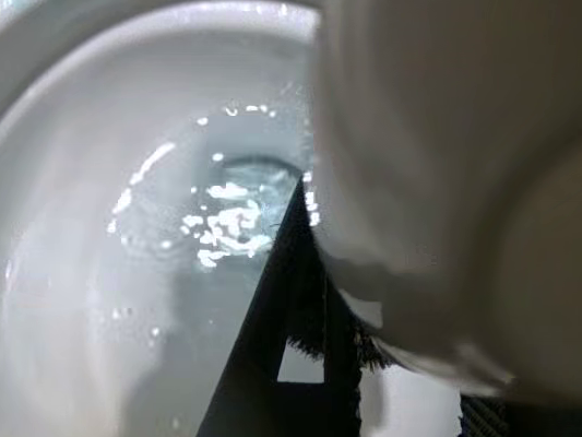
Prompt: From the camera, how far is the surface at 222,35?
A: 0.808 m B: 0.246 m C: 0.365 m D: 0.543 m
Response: C

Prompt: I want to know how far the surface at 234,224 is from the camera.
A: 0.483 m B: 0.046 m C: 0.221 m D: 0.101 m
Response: A

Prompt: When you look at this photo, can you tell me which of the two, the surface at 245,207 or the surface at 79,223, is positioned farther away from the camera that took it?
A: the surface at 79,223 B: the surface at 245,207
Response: B

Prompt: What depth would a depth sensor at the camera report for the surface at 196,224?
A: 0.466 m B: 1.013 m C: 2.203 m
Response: A

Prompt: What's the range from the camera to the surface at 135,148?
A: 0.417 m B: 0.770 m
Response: A

